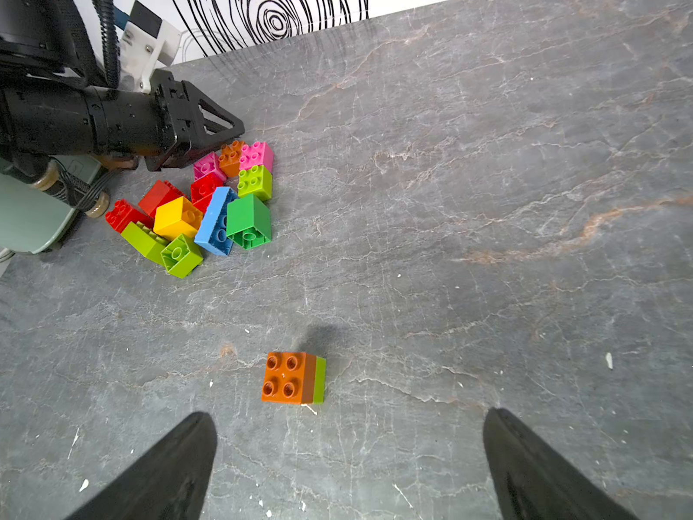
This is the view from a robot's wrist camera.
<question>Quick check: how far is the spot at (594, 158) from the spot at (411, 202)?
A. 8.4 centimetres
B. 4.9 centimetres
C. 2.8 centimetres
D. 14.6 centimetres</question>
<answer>D.</answer>
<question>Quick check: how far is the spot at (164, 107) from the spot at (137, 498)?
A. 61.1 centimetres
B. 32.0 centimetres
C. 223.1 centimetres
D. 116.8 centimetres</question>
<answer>B.</answer>
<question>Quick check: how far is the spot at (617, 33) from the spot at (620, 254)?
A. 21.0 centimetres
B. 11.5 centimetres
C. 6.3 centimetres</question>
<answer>A.</answer>
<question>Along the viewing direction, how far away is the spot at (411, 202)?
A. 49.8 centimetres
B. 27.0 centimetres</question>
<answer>B.</answer>
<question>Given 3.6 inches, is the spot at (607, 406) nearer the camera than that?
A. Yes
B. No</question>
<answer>B.</answer>
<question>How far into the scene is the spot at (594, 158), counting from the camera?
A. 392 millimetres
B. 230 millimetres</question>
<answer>B.</answer>
